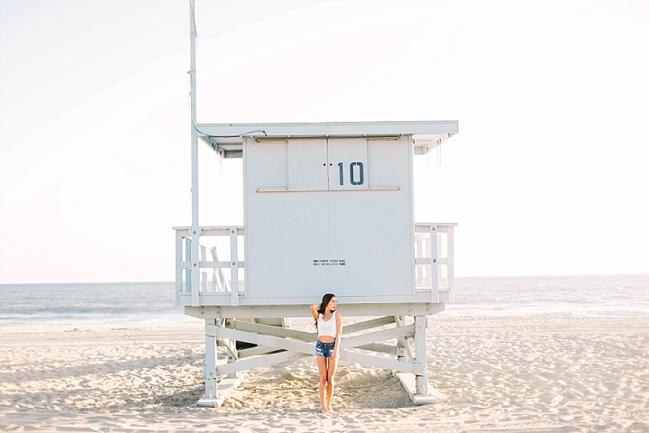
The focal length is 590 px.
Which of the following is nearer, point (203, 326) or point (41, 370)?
point (41, 370)

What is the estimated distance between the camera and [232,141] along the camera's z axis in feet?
29.7

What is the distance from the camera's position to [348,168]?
860cm

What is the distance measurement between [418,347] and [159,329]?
15.2 metres

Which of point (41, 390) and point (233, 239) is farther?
point (41, 390)

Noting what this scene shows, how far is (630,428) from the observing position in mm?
6879

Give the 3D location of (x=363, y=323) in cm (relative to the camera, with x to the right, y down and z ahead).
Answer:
(72, 196, 1095)

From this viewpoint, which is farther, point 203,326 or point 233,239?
point 203,326

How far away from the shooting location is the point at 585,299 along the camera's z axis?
150 ft

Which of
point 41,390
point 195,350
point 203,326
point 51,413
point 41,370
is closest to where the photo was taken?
point 51,413

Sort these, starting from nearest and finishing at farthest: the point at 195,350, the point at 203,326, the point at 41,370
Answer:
the point at 41,370 → the point at 195,350 → the point at 203,326

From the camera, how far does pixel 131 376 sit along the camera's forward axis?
37.6ft

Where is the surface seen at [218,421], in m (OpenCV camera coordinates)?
(-1.33, 2.57, 7.47)

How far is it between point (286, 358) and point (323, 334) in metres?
1.23

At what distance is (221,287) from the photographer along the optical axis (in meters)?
10.5

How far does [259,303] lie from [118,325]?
850 inches

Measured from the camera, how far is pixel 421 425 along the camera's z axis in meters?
7.24

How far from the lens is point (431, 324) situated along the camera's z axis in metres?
22.4

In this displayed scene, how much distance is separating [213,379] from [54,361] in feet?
20.7

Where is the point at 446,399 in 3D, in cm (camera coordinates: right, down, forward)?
(186, 278, 905)

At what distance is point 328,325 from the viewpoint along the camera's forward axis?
8156 mm

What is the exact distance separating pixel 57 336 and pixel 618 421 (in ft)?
59.0

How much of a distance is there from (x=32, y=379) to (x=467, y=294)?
154ft
